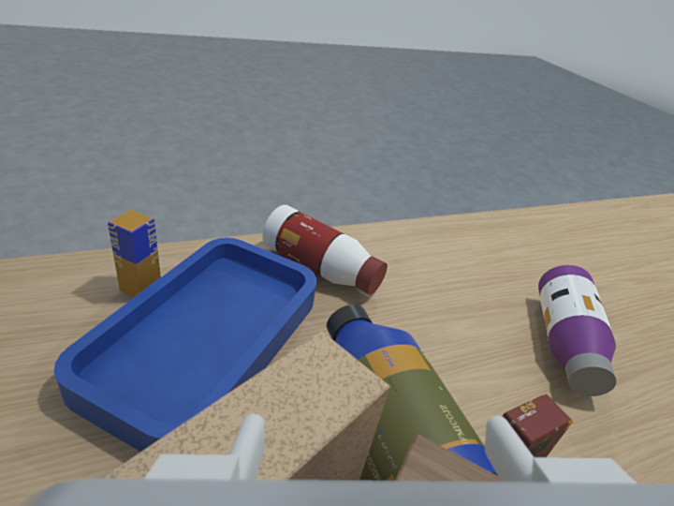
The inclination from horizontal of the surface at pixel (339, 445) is 90 degrees.
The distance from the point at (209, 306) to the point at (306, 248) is 9 cm.
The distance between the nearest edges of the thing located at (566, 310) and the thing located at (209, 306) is 19 cm.
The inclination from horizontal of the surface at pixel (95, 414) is 90 degrees.
